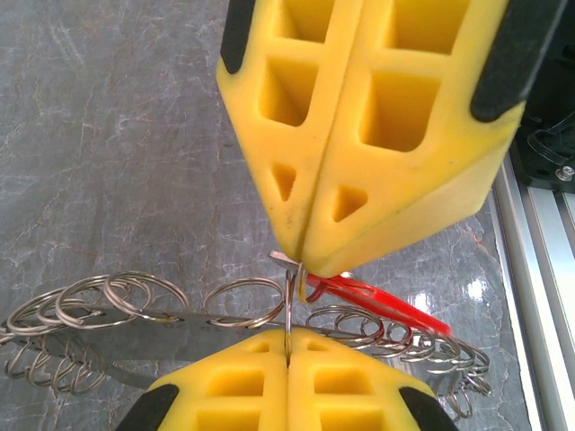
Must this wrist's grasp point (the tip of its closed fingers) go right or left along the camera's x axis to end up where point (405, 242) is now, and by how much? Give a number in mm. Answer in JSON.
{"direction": "right", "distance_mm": 23}

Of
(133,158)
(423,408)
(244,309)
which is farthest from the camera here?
(133,158)

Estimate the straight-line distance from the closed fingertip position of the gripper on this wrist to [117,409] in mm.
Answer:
158

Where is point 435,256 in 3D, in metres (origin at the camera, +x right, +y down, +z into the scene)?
(0.114, 0.030, 0.264)

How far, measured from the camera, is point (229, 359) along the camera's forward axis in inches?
2.92

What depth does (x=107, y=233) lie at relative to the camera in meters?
0.258

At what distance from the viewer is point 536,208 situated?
0.976 ft

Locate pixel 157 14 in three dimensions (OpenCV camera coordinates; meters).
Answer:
(-0.155, -0.250, 0.433)

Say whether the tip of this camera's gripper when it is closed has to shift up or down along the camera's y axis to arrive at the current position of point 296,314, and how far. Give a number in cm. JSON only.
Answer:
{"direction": "down", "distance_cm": 3.0}

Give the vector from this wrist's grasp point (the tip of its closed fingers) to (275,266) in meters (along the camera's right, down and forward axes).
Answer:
(-0.007, 0.001, 0.158)

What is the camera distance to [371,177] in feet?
0.176

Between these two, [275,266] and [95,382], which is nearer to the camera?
[95,382]

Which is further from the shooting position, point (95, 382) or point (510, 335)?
point (510, 335)

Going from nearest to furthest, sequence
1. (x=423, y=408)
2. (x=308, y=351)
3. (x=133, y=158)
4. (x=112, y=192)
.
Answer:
(x=423, y=408) → (x=308, y=351) → (x=112, y=192) → (x=133, y=158)

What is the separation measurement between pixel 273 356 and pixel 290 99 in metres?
0.053

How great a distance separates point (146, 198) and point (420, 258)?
0.706 feet

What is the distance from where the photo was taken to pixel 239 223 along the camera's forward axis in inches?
10.64

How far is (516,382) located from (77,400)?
0.261 metres

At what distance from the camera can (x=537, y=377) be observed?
8.75 inches

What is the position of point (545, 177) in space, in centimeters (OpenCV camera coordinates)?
(22.8, -3.4, 30.4)

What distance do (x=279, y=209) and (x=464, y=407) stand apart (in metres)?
0.215

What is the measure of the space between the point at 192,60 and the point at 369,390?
39.4 centimetres

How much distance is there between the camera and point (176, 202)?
278mm

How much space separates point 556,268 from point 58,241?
1.213 feet

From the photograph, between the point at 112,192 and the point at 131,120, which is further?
the point at 131,120

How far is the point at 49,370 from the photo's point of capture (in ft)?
0.671

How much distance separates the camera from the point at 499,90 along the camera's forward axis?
4.5 centimetres
